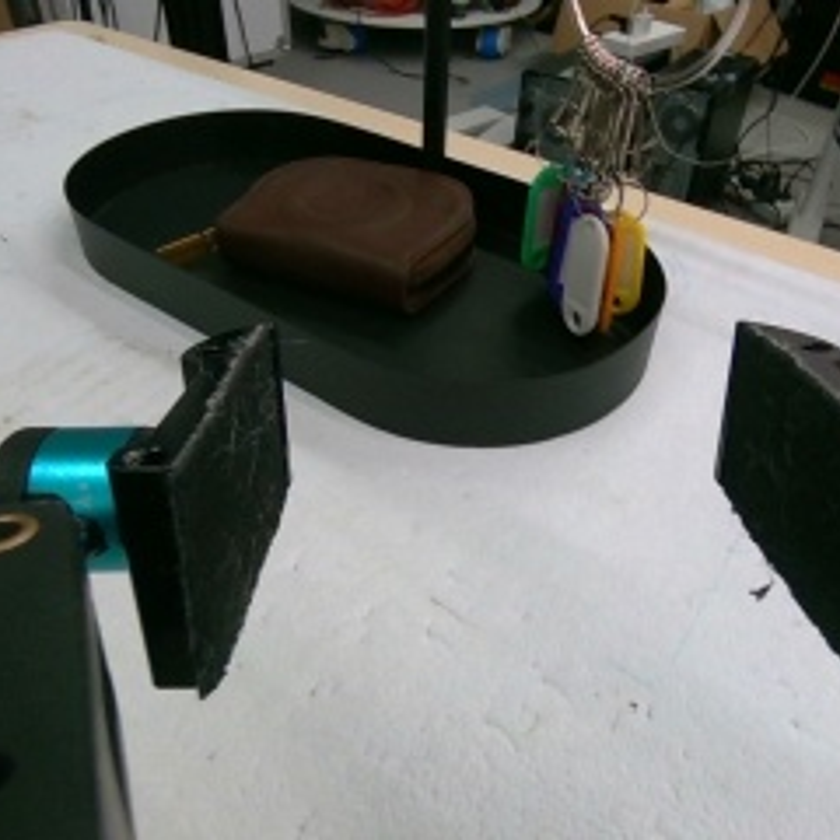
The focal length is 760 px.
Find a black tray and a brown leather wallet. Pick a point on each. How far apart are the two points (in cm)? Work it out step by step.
Black tray: pixel (446, 351), depth: about 31.1 cm
Brown leather wallet: pixel (348, 225), depth: about 33.2 cm
Gap across the image: about 7.1 cm
Depth gap = 33.2 - 31.1 = 2.1 cm
Distance = sqrt(gap across the image^2 + depth gap^2) = sqrt(7.1^2 + 2.1^2) = 7.4 cm
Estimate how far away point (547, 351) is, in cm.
31.3
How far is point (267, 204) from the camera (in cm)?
34.6
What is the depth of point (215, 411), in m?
0.084
